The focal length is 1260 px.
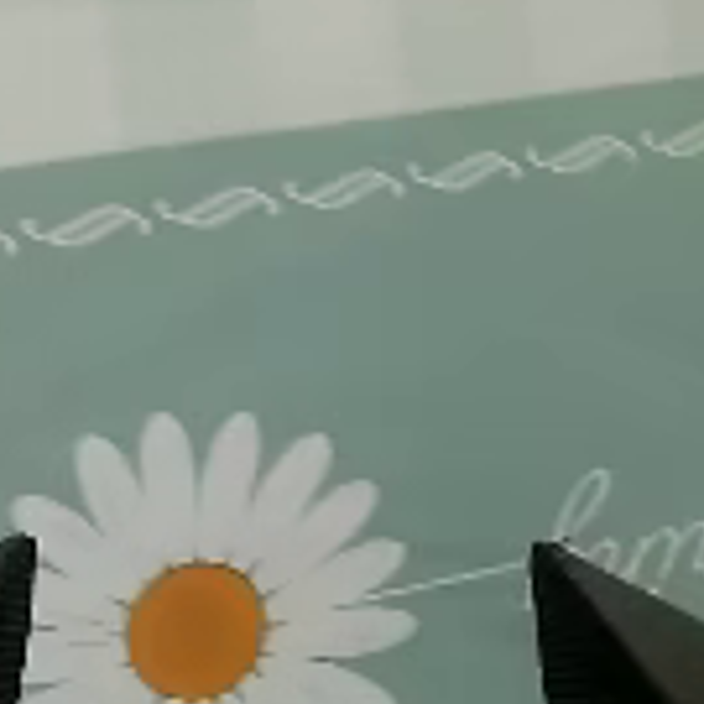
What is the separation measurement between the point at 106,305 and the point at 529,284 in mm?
118

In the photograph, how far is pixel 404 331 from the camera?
1.138 ft

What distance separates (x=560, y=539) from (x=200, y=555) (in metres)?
0.10

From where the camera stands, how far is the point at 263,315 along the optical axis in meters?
0.34

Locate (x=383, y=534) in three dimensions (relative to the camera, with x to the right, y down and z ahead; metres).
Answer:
(0.009, 0.050, 0.344)

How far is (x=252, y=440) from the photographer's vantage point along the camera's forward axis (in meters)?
0.34

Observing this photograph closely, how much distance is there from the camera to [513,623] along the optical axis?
1.161 feet

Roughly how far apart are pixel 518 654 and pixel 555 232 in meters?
0.12

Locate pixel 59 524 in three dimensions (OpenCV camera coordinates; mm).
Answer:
(-76, 45, 322)

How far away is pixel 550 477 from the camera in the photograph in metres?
0.36

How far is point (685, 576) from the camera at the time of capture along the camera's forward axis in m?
0.37

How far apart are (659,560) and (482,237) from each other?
10.8 cm

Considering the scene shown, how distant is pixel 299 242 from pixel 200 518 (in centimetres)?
7.9

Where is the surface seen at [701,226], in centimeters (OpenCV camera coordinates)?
(10.2, -3.6, 37.1)

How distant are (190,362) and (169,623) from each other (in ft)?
0.23

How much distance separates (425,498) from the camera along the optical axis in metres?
0.35

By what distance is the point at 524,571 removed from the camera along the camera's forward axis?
355 mm

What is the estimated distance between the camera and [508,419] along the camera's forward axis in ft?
1.16
